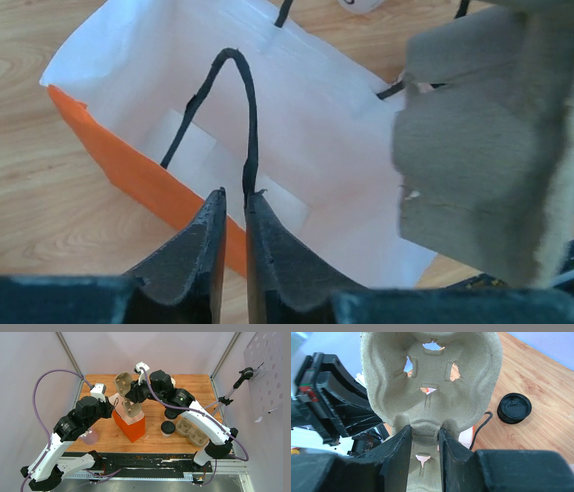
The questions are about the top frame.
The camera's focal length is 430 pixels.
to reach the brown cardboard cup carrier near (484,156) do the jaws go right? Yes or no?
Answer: yes
